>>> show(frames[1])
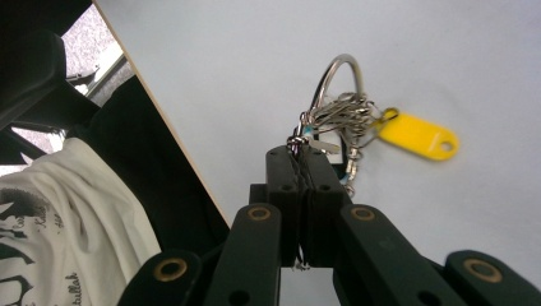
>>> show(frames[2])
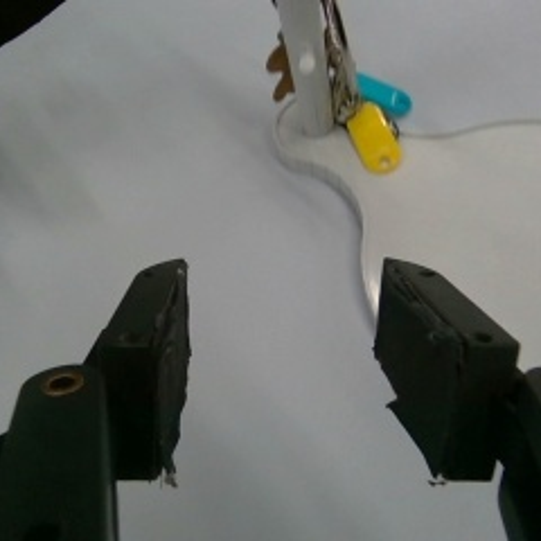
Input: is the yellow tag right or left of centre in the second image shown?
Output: Right.
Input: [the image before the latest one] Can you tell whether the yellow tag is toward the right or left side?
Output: Right.
